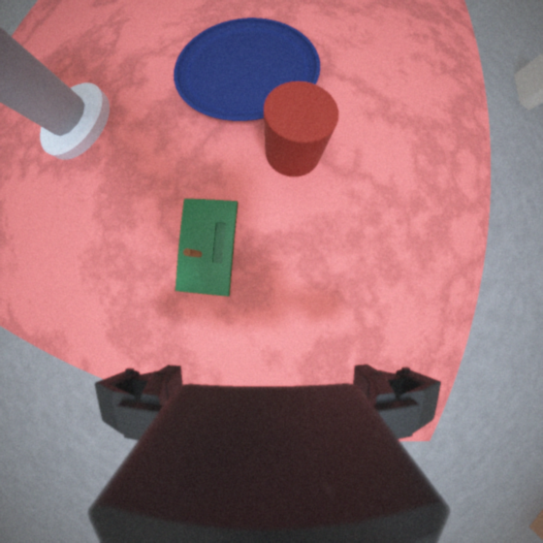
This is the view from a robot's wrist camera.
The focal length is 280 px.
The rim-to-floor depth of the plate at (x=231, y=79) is 9 millimeters.
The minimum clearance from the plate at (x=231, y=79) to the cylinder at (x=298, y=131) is 10 millimeters.
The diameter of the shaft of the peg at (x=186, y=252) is 5 millimeters.
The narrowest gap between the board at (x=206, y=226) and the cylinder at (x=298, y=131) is 43 millimeters.
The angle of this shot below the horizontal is 89 degrees.
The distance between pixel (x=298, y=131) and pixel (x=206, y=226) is 109 millimeters.
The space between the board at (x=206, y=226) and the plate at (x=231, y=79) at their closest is 74 millimeters.
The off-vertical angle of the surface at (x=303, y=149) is 0 degrees.
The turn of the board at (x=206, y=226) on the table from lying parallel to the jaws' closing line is 85 degrees.
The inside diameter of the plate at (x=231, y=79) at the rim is 139 millimeters.
